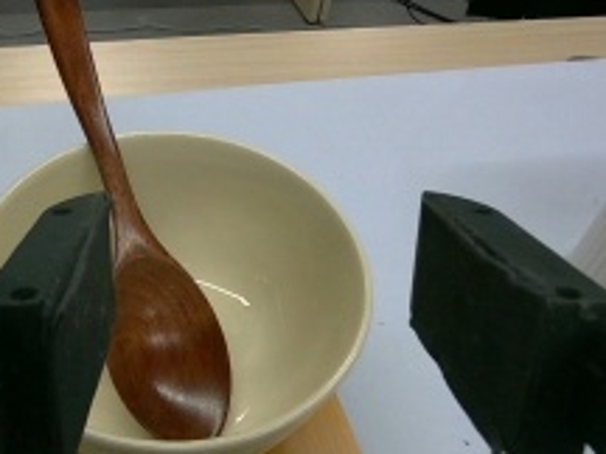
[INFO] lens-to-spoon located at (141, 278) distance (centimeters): 20.3
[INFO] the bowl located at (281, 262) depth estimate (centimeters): 22.9
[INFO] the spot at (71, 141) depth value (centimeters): 31.0
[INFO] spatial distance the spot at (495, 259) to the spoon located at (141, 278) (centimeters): 14.5
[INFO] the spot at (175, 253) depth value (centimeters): 23.9
